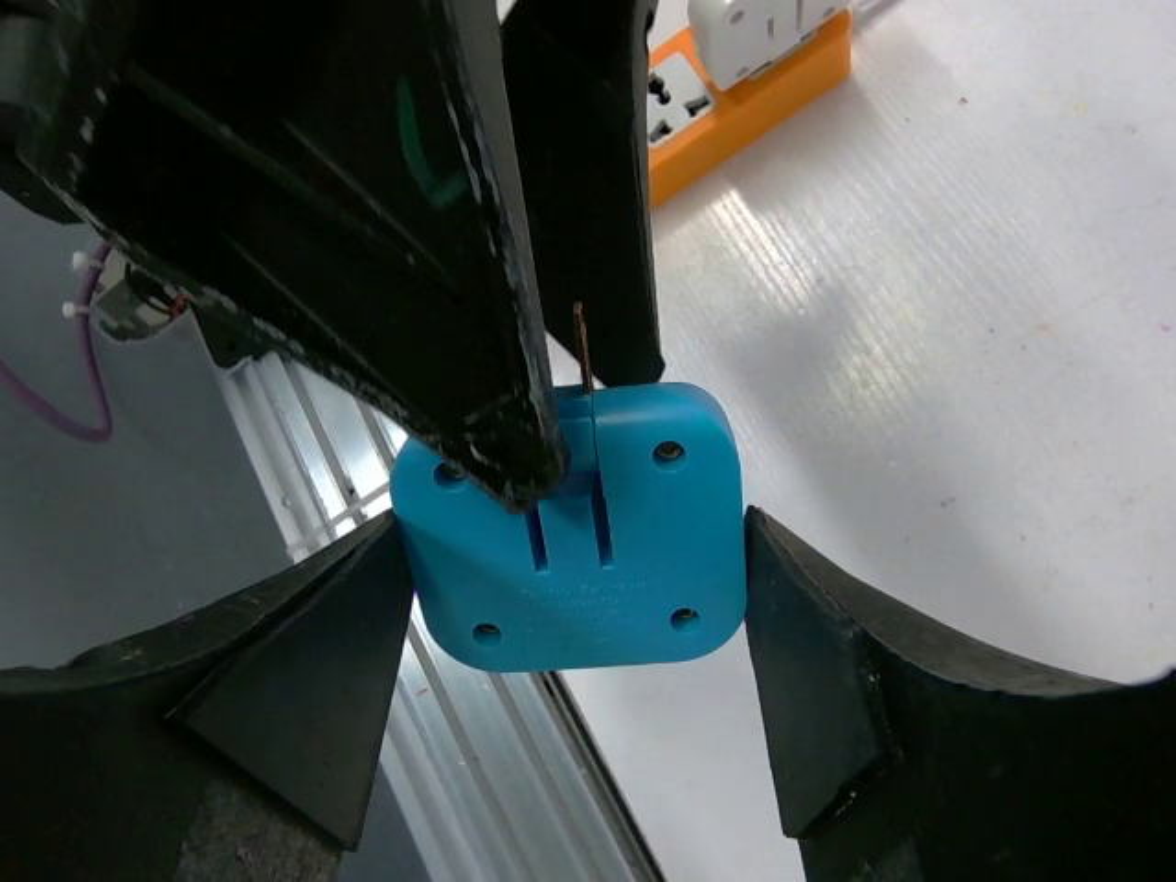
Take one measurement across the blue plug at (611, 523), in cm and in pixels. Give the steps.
Physical span ≈ 6.3 cm
Edge pixels: (404, 538), (743, 515)
Span in pixels = √((743 − 404)² + (538 − 515)²) = 340 px
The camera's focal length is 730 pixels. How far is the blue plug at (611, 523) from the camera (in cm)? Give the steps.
Depth = focal length × physical span / span in pixels = 730 × 6.3 / 340 = 13.5 cm
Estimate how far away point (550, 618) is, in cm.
14.0
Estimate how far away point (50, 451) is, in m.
0.44
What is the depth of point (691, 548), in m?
0.13
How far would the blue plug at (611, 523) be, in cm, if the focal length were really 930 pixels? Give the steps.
Depth = focal length × physical span / span in pixels = 930 × 6.3 / 340 = 17.2 cm
